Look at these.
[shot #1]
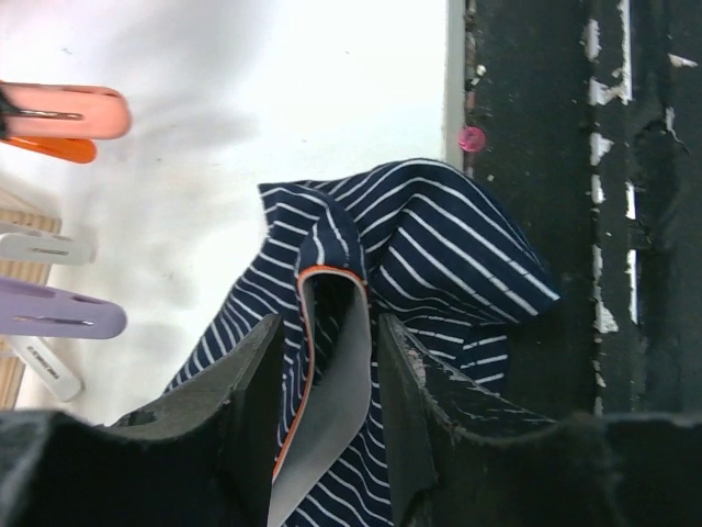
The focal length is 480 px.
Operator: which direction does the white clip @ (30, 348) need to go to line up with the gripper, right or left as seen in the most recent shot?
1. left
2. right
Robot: 2.
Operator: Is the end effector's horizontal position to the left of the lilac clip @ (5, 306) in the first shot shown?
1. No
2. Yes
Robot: 1.
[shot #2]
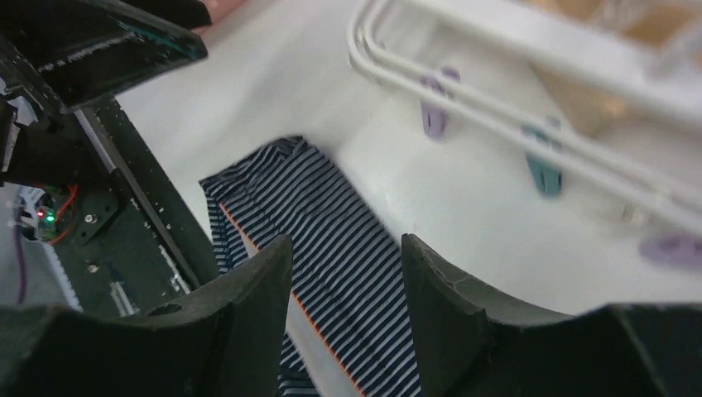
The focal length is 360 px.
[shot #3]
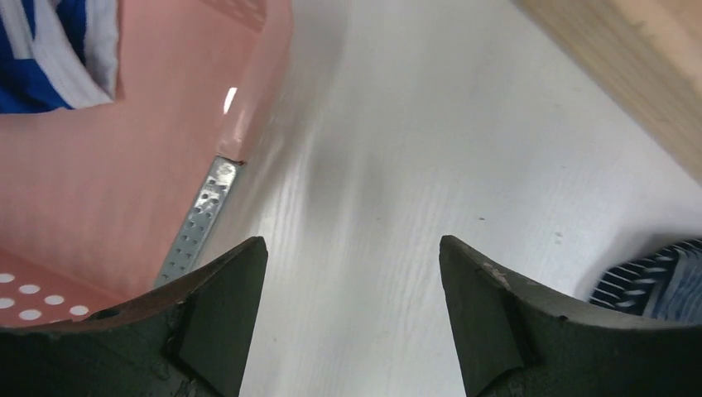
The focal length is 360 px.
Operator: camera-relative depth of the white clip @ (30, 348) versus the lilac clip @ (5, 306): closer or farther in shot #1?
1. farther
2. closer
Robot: 1.
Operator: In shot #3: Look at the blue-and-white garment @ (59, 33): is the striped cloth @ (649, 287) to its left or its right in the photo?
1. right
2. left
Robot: 1.
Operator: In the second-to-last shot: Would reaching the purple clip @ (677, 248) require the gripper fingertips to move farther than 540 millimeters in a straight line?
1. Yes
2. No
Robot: 2.
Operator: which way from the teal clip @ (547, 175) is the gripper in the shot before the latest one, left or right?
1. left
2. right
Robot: 1.
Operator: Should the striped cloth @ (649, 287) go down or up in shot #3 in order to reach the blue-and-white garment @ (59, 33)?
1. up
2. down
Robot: 1.
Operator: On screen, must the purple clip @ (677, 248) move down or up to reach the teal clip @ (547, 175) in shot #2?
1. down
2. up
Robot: 2.
